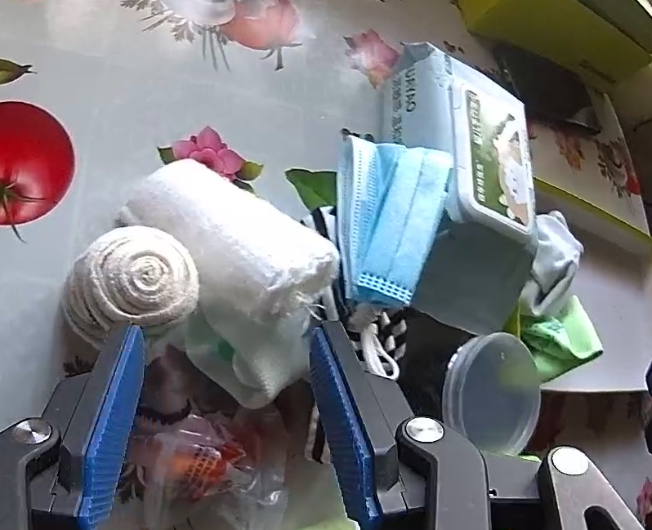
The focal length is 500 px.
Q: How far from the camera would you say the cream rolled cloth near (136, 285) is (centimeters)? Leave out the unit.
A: 15.2
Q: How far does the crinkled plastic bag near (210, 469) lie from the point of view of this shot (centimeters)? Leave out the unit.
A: 19.8
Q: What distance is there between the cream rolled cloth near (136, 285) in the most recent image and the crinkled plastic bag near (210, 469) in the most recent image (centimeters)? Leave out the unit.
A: 9.4
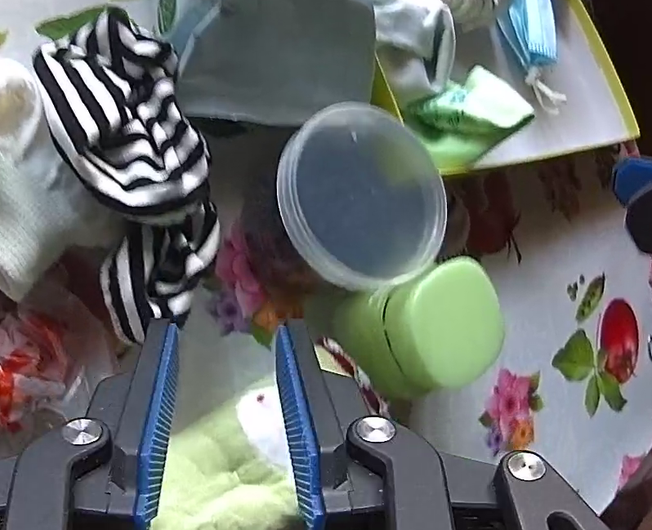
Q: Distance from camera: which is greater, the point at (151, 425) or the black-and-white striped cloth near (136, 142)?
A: black-and-white striped cloth near (136, 142)
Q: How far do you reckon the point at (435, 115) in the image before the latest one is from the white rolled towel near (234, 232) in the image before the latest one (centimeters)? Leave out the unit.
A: 15.0
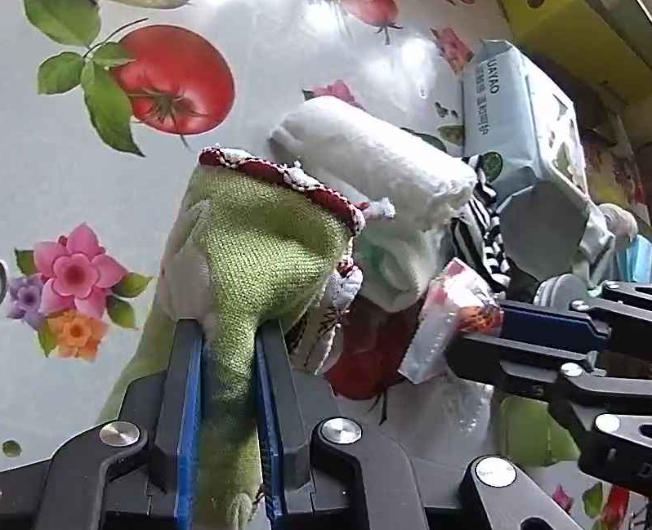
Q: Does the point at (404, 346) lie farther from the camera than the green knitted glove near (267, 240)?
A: yes
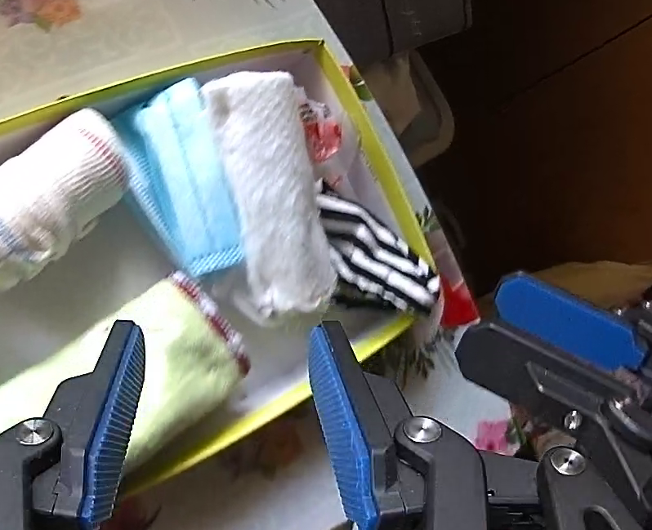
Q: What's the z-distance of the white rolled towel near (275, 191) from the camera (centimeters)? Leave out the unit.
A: 19.4
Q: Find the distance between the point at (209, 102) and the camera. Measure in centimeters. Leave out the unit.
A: 17.9
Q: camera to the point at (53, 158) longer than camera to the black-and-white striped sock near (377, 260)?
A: no
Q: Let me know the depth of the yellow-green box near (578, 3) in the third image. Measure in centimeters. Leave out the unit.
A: 42.0
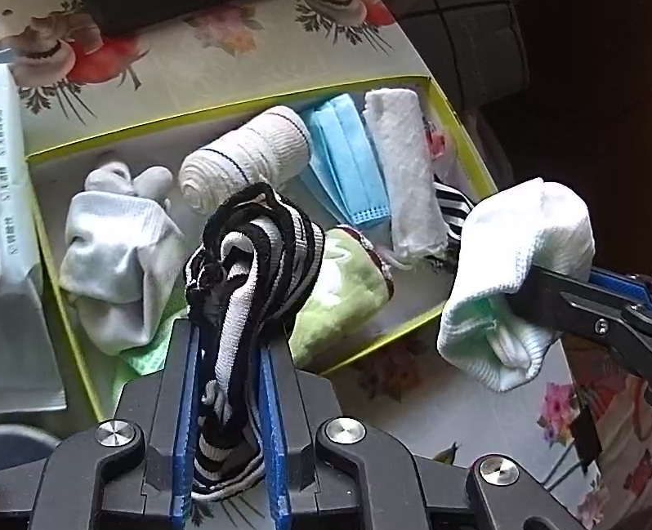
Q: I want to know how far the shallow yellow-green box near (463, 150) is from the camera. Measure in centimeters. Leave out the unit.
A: 35.0
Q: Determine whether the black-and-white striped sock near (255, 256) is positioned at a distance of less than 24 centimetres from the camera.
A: yes
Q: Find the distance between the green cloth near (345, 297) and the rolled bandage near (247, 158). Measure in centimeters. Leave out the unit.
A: 8.7
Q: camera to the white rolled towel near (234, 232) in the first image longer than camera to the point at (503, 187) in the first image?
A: no
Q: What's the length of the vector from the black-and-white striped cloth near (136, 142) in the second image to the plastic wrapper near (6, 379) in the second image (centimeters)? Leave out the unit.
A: 9.5
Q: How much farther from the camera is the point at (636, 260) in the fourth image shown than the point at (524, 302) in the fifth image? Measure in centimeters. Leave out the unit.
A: 69.8
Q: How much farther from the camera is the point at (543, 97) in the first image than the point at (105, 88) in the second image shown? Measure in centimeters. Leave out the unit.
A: 29.4
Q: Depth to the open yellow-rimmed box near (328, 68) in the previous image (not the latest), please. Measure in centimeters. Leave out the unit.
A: 25.2
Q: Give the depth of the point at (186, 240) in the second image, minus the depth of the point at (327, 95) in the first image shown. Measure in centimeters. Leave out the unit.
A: -13.5
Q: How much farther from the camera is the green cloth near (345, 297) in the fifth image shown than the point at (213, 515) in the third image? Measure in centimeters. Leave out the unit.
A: 14.8
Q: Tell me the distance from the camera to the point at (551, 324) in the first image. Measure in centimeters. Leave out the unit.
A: 31.4
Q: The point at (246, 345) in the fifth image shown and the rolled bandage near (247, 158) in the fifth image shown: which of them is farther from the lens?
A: rolled bandage near (247, 158) in the fifth image shown
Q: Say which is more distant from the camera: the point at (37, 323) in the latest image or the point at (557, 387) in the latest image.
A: point at (557, 387) in the latest image
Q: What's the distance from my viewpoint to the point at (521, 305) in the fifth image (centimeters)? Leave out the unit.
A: 17.0
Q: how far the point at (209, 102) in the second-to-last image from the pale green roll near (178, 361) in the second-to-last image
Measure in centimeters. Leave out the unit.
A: 9.9
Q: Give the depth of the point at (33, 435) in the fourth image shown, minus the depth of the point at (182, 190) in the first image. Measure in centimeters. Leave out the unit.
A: -14.7
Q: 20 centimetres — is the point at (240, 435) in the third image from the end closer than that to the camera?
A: yes
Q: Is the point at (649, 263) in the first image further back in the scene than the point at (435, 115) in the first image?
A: yes
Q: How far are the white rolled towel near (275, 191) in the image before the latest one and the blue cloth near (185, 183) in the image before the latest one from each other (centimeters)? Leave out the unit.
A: 3.8
